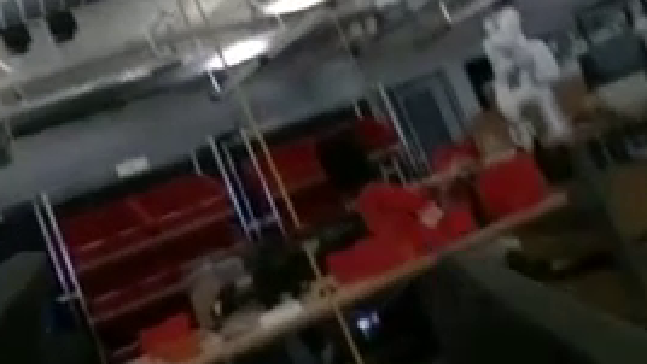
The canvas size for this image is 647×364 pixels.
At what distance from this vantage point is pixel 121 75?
4.746 meters

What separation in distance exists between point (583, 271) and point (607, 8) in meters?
2.217

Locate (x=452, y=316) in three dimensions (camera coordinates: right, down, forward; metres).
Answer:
(0.015, 0.017, 0.105)

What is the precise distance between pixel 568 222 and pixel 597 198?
0.209 meters

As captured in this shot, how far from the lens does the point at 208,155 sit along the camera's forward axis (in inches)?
179.73

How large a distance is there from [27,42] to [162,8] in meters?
0.891

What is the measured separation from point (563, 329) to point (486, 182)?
3035mm

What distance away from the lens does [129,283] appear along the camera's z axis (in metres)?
4.095

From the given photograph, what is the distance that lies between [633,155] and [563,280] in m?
0.589

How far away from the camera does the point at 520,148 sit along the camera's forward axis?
10.464ft

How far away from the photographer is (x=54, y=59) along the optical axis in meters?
4.620

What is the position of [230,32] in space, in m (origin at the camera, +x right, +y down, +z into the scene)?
(-0.622, -0.978, 5.054)

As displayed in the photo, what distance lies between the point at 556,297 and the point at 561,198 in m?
3.113

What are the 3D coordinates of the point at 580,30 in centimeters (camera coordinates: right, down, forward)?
(151.7, -93.6, 512.1)

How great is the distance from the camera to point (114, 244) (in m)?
4.165

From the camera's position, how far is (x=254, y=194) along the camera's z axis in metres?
4.524

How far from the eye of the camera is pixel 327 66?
5.106 metres

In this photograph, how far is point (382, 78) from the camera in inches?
200.98
